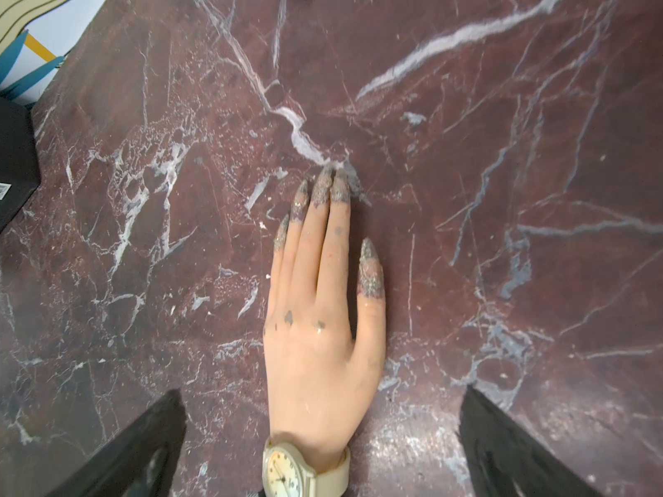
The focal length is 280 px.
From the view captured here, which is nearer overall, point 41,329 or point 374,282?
point 374,282

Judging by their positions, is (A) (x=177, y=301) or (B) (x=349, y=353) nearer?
(B) (x=349, y=353)

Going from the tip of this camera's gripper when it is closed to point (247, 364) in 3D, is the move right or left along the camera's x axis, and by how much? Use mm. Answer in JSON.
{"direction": "left", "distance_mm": 69}

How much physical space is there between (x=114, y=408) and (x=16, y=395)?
0.27 metres

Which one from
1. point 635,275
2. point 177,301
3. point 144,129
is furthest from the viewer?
point 144,129

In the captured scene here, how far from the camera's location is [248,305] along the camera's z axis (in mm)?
238

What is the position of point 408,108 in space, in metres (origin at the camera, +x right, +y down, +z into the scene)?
(0.051, -0.087, 0.187)

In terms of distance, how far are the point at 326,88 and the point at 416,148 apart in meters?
0.08

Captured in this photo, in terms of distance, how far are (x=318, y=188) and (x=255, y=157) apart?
78 mm

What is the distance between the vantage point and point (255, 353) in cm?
23.4

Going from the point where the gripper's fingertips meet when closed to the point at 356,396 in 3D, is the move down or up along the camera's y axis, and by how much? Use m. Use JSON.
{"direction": "down", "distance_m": 0.032}

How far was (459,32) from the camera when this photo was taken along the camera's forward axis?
175mm

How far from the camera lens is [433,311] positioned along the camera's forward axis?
0.18m

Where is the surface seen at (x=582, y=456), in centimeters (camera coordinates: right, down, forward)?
(12.6, 9.8, 14.7)

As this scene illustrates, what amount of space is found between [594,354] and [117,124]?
474 mm

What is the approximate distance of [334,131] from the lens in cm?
20.9

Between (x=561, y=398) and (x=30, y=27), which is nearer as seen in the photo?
(x=561, y=398)

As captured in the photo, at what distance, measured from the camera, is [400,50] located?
19.0 cm

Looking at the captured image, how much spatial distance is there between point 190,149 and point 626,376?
1.138ft

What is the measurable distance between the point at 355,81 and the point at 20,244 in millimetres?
585

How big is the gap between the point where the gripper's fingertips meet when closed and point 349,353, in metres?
0.08

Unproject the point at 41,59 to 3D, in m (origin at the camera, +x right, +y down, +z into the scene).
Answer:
(-0.448, -0.272, 0.408)

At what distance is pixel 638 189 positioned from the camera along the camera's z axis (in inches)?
5.57

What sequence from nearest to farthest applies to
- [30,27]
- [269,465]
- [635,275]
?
[635,275], [269,465], [30,27]

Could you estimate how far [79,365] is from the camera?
1.144 ft

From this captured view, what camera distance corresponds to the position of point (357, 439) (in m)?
0.20

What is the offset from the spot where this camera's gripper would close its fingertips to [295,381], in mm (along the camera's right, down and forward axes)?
(-19, 27, 76)
